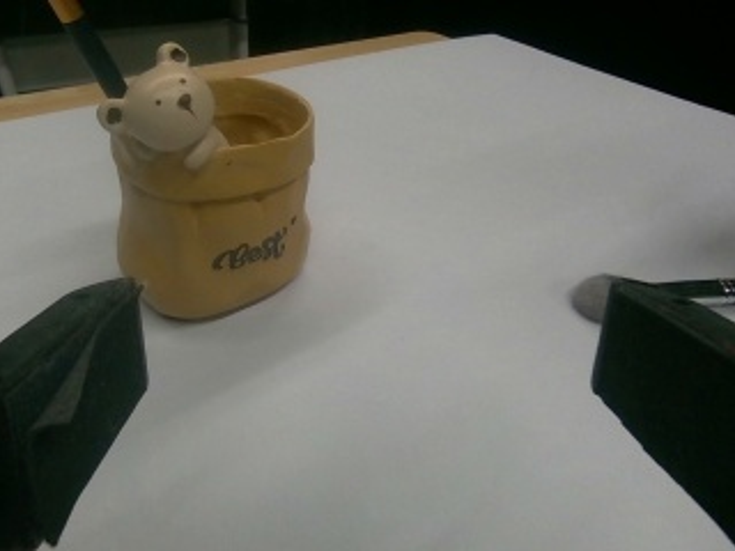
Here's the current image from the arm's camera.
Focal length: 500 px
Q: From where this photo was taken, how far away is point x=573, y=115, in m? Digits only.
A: 0.450
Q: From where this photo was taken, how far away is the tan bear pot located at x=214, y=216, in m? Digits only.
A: 0.177
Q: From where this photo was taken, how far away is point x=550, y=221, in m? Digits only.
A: 0.308
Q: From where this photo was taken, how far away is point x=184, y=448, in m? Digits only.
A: 0.163
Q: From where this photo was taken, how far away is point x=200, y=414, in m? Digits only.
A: 0.174
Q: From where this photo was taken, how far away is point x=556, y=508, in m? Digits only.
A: 0.168
